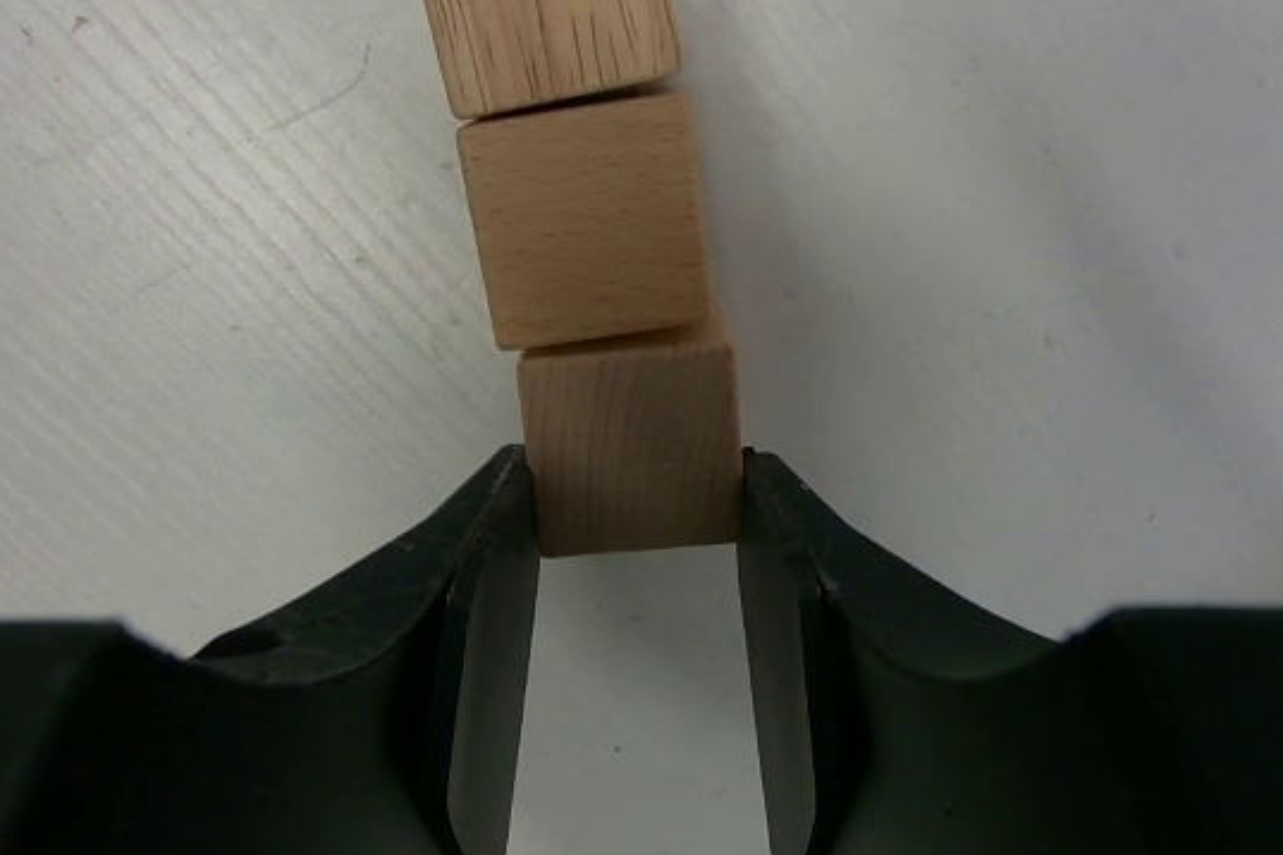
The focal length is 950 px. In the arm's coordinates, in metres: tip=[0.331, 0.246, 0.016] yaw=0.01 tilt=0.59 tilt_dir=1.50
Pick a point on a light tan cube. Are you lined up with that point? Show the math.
Light tan cube: at (629, 438)
Spot straight below the gripper: (637, 469)
Gap right in the image ≈ -0.002 m
Gap up in the image ≈ 0.011 m
Image right, in the arm's axes = (cos(yaw), sin(yaw)) = (cos(0.01), sin(0.01)) = (1.000, 0.010)
Image up, in the arm's axes = (-sin(yaw), cos(yaw)) = (-0.010, 1.000)
Move = gap right × image right + gap up × image up = -0.002 × (1.000, 0.010) + 0.011 × (-0.010, 1.000) = (-0.002, 0.011) m
New position = tip + move = (0.331, 0.246) + (-0.002, 0.011) = (0.329, 0.257) m
Length of the move = √((-0.002)² + 0.011²) = 0.011 m
Lined up (within 0.02 m)? 0.011 < 0.02, so yes
